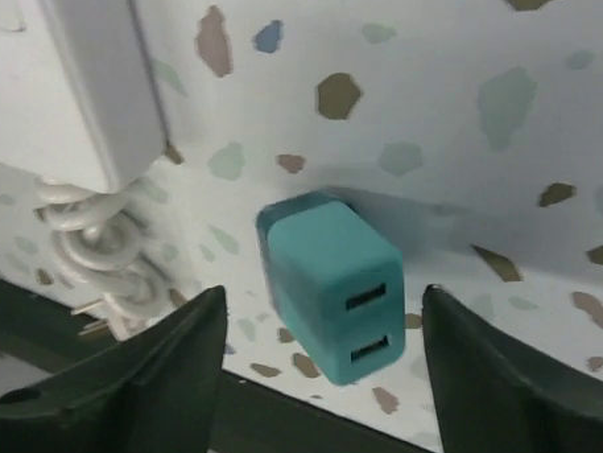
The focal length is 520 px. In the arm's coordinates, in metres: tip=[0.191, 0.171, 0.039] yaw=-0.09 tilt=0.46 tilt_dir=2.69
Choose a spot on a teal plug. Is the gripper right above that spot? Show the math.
Teal plug: pixel (334, 272)
Where the gripper would land: (323, 300)
Gap right in the picture ≈ 0.005 m
Gap up in the picture ≈ 0.018 m
Picture right, in the arm's axes = (cos(yaw), sin(yaw)) = (cos(-0.09), sin(-0.09)) = (0.996, -0.090)
Picture up, in the arm's axes = (-sin(yaw), cos(yaw)) = (0.090, 0.996)
Move = gap right × picture right + gap up × picture up = 0.005 × (0.996, -0.090) + 0.018 × (0.090, 0.996) = (0.007, 0.017) m
Goal = tip + move = (0.191, 0.171) + (0.007, 0.017) = (0.198, 0.188) m
Distance to move = √(0.007² + 0.017²) = 0.018 m
Lined up (within 0.02 m)? 0.018 < 0.02, so yes
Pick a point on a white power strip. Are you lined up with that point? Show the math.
White power strip: pixel (29, 65)
Where the gripper would land: (323, 300)
Gap right in the picture ≈ -0.089 m
Gap up in the picture ≈ 0.053 m
Picture right, in the arm's axes = (cos(yaw), sin(yaw)) = (cos(-0.09), sin(-0.09)) = (0.996, -0.090)
Picture up, in the arm's axes = (-sin(yaw), cos(yaw)) = (0.090, 0.996)
Move = gap right × picture right + gap up × picture up = -0.089 × (0.996, -0.090) + 0.053 × (0.090, 0.996) = (-0.084, 0.061) m
Goal = tip + move = (0.191, 0.171) + (-0.084, 0.061) = (0.107, 0.232) m
Distance to move = √((-0.084)² + 0.061²) = 0.104 m
Lined up (within 0.02 m)? 0.104 ≥ 0.02, so no
